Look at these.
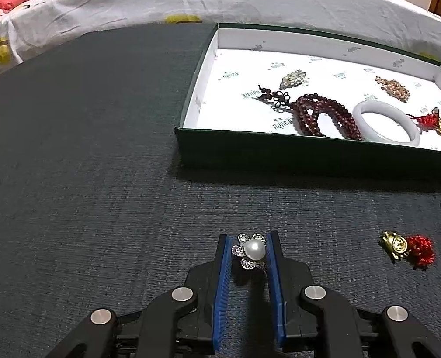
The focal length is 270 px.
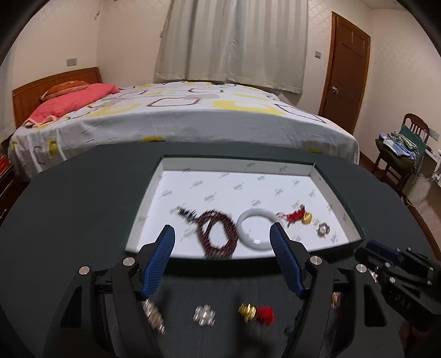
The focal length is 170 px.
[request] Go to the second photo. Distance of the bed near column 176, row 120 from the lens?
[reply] 49.8 cm
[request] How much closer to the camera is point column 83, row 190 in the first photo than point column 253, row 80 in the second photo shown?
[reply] 138.2 cm
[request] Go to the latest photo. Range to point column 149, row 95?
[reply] 83.6 cm
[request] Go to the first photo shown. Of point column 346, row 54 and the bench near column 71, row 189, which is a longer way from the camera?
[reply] Point column 346, row 54
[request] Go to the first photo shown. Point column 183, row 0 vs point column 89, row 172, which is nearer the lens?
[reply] Point column 89, row 172
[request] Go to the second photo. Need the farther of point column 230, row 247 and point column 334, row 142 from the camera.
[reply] Point column 334, row 142
